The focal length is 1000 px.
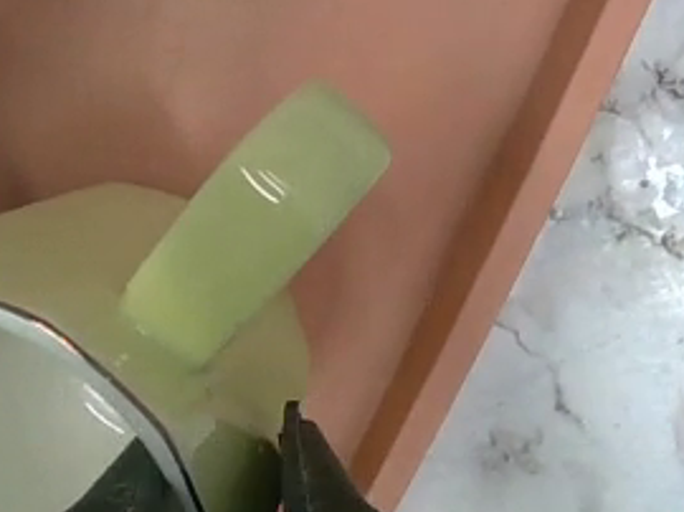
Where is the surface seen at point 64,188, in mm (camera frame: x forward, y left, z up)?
(228, 64, 15)

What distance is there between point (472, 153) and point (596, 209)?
3.6cm

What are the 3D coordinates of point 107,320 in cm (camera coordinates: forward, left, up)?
(12.1, 2.9, -0.8)

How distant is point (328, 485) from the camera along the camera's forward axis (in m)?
0.11

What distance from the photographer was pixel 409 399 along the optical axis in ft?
0.70

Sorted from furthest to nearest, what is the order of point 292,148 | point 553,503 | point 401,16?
point 553,503
point 401,16
point 292,148

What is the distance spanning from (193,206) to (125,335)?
0.02 m

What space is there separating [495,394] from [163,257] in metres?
0.14

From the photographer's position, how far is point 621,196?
23.1 centimetres

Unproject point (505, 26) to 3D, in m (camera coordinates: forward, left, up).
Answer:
(0.209, -0.033, 0.047)

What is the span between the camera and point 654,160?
0.23 m

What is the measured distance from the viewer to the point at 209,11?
0.21m

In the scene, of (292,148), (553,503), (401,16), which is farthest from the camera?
(553,503)

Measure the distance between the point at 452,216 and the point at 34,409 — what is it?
9.8 cm

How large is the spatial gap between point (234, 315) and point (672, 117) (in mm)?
139

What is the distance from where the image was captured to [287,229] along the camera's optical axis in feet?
0.39

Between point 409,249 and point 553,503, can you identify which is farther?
point 553,503

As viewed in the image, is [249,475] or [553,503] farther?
[553,503]

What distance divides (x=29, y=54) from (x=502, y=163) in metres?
0.11

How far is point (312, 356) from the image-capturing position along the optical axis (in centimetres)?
23.3

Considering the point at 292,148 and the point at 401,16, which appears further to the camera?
the point at 401,16

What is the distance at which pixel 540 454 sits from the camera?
249mm

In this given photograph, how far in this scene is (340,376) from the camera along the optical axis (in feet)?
0.77
